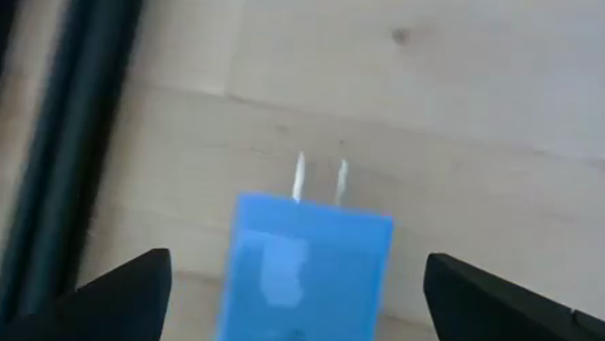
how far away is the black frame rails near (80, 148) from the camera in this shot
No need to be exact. The distance from the camera to the black frame rails near (80, 148) is 6 inches.
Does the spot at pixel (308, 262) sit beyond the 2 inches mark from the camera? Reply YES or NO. YES
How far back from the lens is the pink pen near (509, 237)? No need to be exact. There isn't a pink pen in this view.
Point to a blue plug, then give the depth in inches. (300, 300), 5 inches
